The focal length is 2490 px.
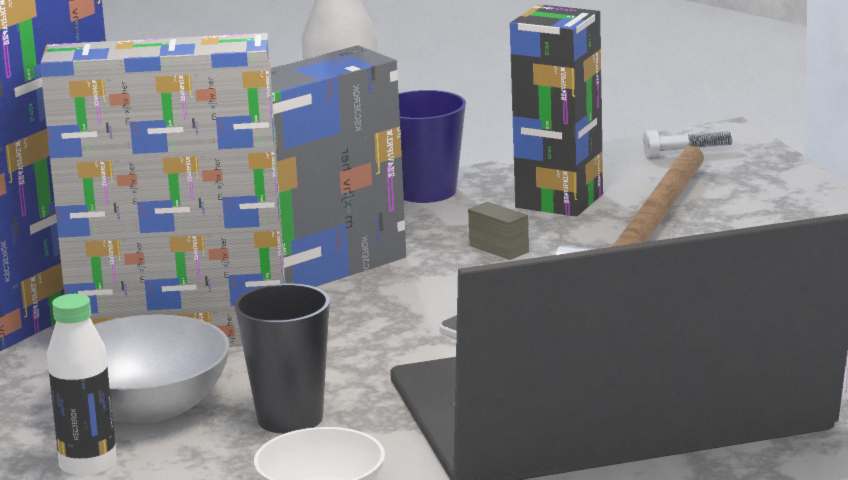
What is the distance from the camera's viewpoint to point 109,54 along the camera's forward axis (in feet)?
7.116

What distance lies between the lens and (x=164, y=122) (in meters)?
2.181

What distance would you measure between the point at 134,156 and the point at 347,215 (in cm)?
26.8

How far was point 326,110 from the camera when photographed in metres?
2.331

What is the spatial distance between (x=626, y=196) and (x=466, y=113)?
277.2cm

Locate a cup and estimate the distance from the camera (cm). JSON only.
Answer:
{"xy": [430, 143], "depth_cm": 254.2}

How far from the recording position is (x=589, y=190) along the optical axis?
8.336 feet

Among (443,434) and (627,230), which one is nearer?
(443,434)

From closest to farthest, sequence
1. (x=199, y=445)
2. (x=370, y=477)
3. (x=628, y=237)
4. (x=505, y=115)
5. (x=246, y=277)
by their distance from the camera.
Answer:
(x=370, y=477)
(x=199, y=445)
(x=246, y=277)
(x=628, y=237)
(x=505, y=115)

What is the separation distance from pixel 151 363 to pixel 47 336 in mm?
150

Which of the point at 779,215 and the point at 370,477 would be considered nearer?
the point at 370,477

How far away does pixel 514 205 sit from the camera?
2.559 meters

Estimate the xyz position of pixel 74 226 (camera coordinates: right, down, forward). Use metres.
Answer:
(-0.311, -0.012, 2.214)

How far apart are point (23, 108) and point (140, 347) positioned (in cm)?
24.2

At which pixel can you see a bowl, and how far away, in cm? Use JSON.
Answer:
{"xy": [160, 361], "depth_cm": 220.0}

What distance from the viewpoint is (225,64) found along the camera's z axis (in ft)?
7.097

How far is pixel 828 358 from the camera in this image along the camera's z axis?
201.6 cm

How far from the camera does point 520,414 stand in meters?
1.963

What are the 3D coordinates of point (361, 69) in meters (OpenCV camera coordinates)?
(-0.059, -0.161, 2.343)
